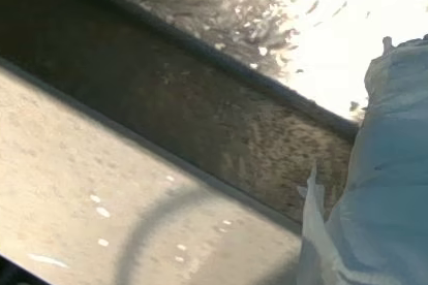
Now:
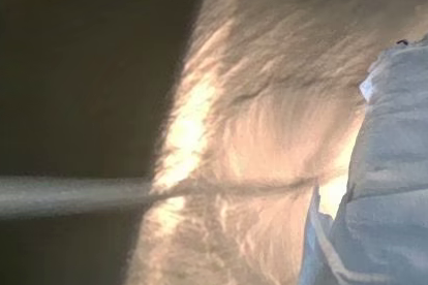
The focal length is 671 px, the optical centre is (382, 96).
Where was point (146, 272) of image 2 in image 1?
out of view
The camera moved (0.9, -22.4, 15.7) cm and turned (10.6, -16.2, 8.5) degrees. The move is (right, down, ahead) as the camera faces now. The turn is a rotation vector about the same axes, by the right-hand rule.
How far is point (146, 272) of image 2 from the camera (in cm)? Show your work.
In image 1: out of view, so can't triangulate
Depth ≈ 53.0 cm
